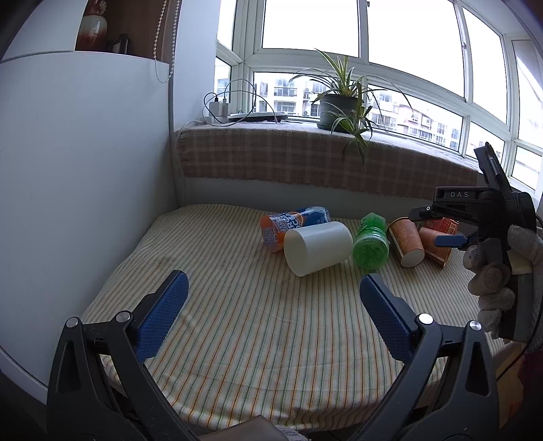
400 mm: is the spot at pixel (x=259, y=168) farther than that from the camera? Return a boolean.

true

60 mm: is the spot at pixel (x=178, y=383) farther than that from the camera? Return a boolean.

true

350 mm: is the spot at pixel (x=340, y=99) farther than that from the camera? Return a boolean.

true

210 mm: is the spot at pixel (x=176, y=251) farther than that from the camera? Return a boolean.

true

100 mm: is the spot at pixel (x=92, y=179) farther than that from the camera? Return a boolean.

true

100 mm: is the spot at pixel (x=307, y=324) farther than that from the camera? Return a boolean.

true

